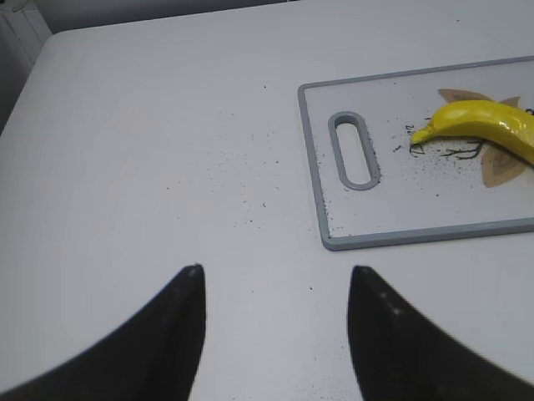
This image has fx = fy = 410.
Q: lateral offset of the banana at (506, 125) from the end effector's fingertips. 222 mm right
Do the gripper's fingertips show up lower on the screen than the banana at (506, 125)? yes
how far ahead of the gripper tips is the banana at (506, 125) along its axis 290 mm
